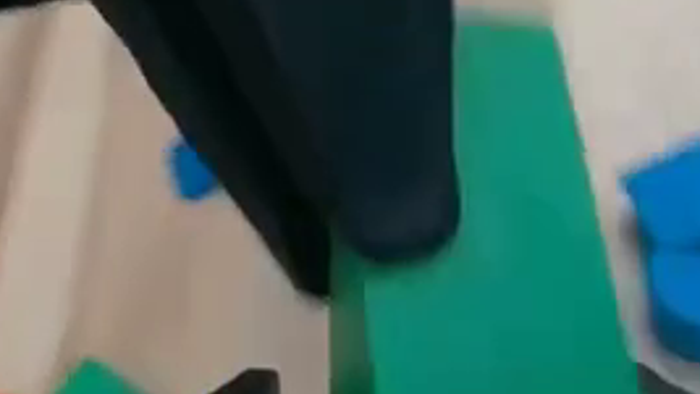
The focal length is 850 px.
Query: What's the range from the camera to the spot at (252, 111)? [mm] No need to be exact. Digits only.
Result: 98
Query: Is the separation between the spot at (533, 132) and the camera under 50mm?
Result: No.
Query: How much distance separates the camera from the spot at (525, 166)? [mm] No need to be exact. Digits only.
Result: 93
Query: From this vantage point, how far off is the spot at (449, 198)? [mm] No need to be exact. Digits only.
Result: 87
